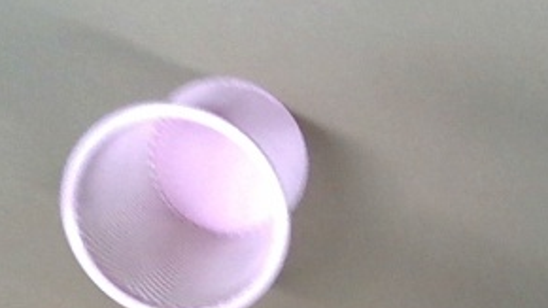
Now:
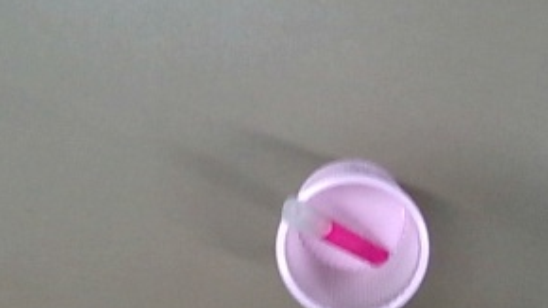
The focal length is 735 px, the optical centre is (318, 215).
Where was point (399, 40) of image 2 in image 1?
out of view
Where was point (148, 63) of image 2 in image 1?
out of view
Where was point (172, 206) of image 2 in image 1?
out of view
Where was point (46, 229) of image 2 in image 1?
out of view
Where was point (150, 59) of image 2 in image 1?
out of view
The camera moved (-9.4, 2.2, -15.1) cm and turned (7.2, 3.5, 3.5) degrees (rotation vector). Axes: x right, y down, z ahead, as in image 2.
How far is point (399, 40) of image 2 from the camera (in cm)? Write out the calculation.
Same point in image 1: out of view, so can't triangulate
Depth by eye ~ 49.8 cm
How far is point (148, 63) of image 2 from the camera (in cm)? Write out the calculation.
Same point in image 1: out of view, so can't triangulate
Depth by eye ~ 50.7 cm
